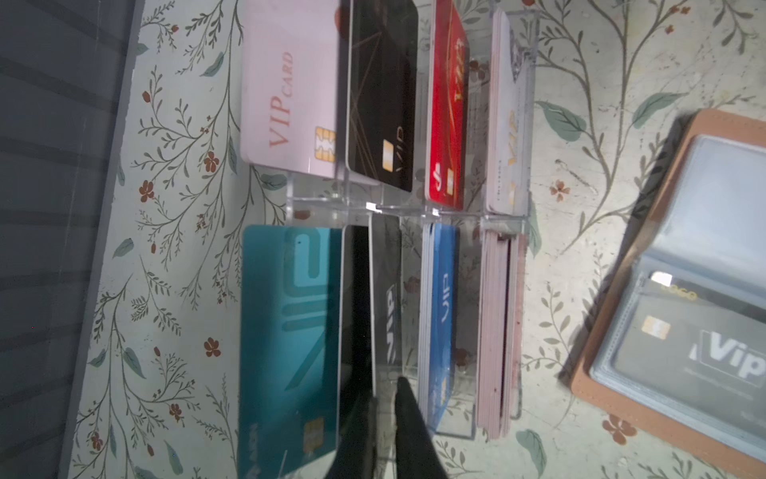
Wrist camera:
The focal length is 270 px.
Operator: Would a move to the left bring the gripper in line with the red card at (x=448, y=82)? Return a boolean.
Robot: false
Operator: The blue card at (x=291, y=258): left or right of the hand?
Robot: left
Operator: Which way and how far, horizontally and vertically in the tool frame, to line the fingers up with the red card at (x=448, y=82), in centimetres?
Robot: 3.1 centimetres to the right / 9.3 centimetres up
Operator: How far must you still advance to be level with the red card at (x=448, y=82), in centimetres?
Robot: 7.5 centimetres
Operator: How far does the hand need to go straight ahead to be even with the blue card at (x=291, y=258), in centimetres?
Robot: 2.4 centimetres
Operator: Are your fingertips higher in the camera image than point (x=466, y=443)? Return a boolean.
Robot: true
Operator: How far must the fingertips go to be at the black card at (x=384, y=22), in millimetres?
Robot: 132 millimetres
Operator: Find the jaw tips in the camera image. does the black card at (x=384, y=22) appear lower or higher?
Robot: higher
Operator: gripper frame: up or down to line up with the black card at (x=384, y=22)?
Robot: up
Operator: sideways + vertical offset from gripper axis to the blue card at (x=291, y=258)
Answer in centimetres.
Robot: 3.2 centimetres to the left / 3.8 centimetres up
